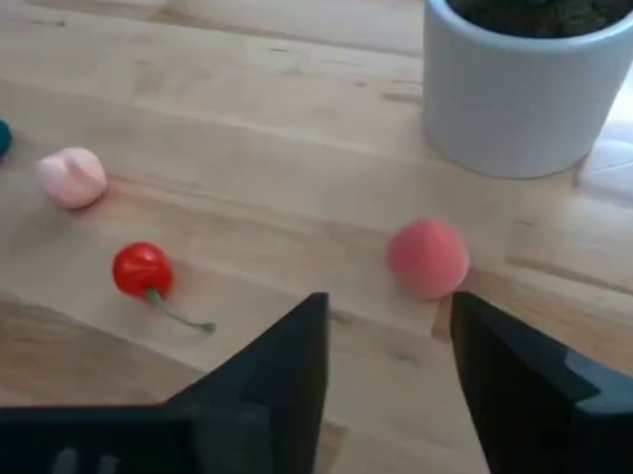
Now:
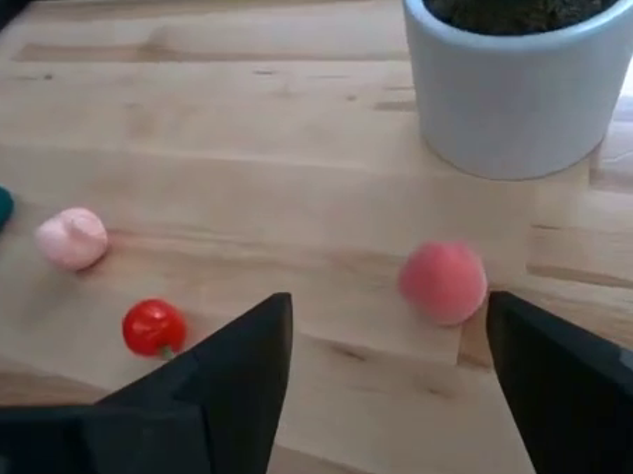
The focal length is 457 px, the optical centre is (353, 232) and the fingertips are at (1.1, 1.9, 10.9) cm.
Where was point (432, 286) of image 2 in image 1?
[416, 263]
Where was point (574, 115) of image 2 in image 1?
[567, 122]
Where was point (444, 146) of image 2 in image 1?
[444, 138]
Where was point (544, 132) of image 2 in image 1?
[538, 134]
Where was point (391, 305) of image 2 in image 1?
[376, 276]
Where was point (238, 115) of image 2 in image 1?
[248, 86]
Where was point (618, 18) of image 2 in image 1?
[619, 35]
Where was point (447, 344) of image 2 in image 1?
[424, 316]
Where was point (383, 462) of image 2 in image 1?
[351, 416]
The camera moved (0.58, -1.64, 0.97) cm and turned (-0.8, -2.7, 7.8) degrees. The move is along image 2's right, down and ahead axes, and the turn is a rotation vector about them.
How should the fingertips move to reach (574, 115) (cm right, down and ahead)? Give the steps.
Match in image 1: (567, 122)
Lens distortion: small
Corrected for the turn = (567, 122) rotated by (0.8, 2.7, -7.8) degrees = (577, 82)
Disparity in y = 82 - 115 = -33 px
Pixels from centre = 82 - 232 = -150 px
Depth = (focal length · move down - pixels from centre · move ahead) / disparity = (457 · (-1.64) - (-150) · 0.97) / (-33) = (-749.48 - (-145.5)) / (-33) = -603.98 / (-33) = 18.3 cm
Right of the camera = (x - centre x) · depth / focal length = (574 - 353) · 18.3 / 457 = 8.8 cm
Down from the camera = (y - centre y) · depth / focal length = (115 - 232) · 18.3 / 457 = -4.7 cm
From the fingertips = (right, down, depth) - fingertips = (8.8, -4.7, 18.3) - (1.1, 1.9, 10.9) = (7.7, -6.6, 7.4) cm
Between the fingers? no
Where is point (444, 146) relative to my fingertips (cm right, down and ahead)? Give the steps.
Match in image 1: (444, 138)
Lens distortion: small
Corrected for the turn = (444, 138) rotated by (0.8, 2.7, -7.8) degrees = (453, 117)
Disparity in y = 117 - 146 = -29 px
Pixels from centre = 117 - 232 = -115 px
Depth = (focal length · move down - pixels from centre · move ahead) / disparity = (457 · (-1.64) - (-115) · 0.97) / (-29) = (-749.48 - (-111.55)) / (-29) = -637.93 / (-29) = 22.0 cm
Right of the camera = (x - centre x) · depth / focal length = (444 - 353) · 22.0 / 457 = 4.4 cm
Down from the camera = (y - centre y) · depth / focal length = (146 - 232) · 22.0 / 457 = -4.1 cm
From the fingertips = (right, down, depth) - fingertips = (4.4, -4.1, 22.0) - (1.1, 1.9, 10.9) = (3.3, -6.0, 11.1) cm
Between the fingers? no
